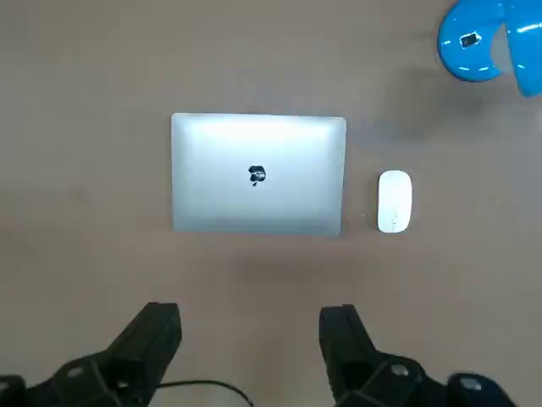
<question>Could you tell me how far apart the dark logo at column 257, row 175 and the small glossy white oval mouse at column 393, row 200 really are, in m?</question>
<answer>The distance is about 0.244 m.</answer>
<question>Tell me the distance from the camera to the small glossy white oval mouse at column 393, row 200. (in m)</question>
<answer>It's 0.580 m away.</answer>
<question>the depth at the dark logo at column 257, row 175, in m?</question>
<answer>0.580 m.</answer>
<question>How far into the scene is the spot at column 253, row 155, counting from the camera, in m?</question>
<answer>The spot at column 253, row 155 sits about 0.575 m away.</answer>
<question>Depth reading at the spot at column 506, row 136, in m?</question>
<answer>0.572 m.</answer>
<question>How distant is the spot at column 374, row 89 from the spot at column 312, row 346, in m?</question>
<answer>Around 0.490 m.</answer>
